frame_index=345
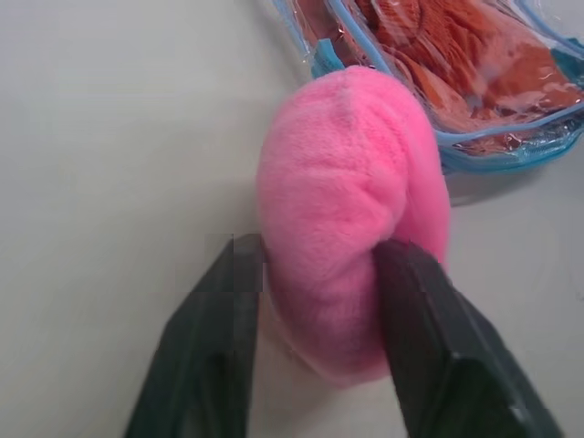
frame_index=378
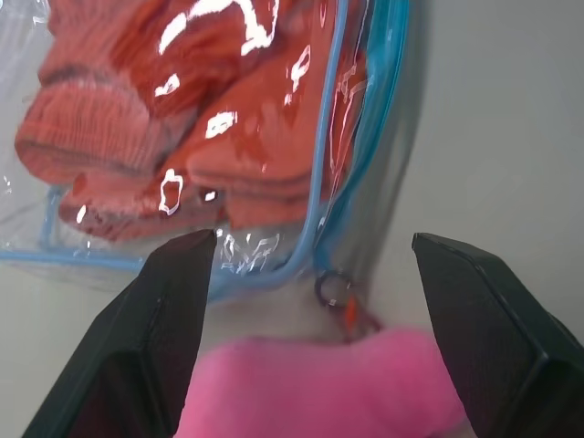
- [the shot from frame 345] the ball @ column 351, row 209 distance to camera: 8 centimeters
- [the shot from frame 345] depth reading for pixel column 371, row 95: 9 centimeters
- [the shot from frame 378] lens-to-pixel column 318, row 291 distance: 13 centimeters
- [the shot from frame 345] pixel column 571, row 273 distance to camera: 16 centimeters
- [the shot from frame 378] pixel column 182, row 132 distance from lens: 15 centimeters
